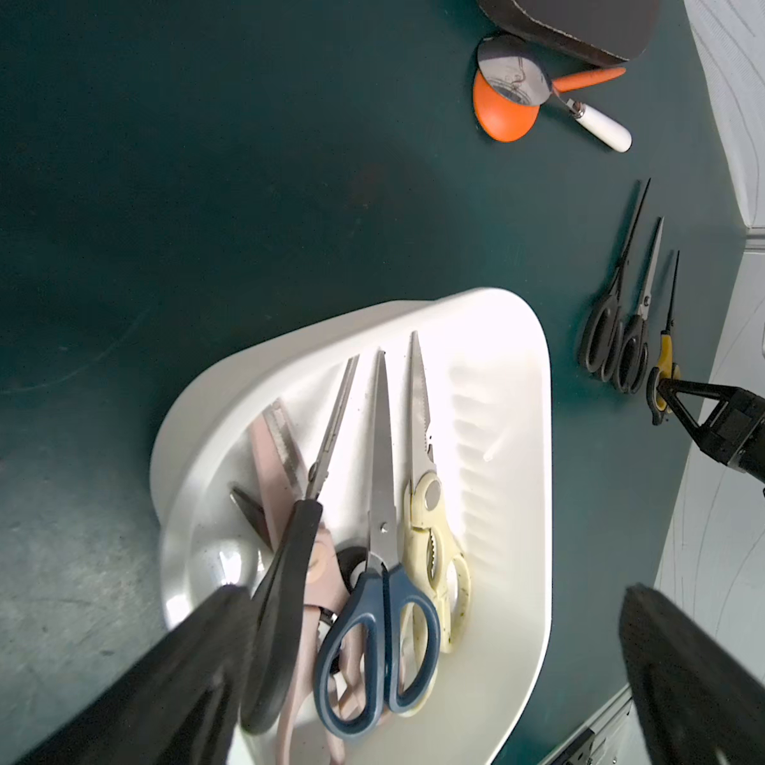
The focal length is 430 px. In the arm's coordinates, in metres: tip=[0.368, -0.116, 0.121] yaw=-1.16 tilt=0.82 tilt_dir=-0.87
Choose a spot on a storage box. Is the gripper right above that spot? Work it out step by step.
Storage box: at (522, 411)
Where the gripper would land: (260, 470)
Error right in the picture ≈ 0.114 m
Error up in the picture ≈ 0.001 m
Picture right, in the arm's axes = (cos(yaw), sin(yaw)) = (cos(-1.16), sin(-1.16)) = (0.399, -0.917)
Picture up, in the arm's axes = (-sin(yaw), cos(yaw)) = (0.917, 0.399)
Move = error right × picture right + error up × picture up = 0.114 × (0.399, -0.917) + 0.001 × (0.917, 0.399) = (0.046, -0.104) m
New position = tip + move = (0.368, -0.116) + (0.046, -0.104) = (0.414, -0.220) m
Distance to move = √(0.046² + (-0.104)²) = 0.114 m
Lined up (within 0.02 m)? 0.114 ≥ 0.02, so no
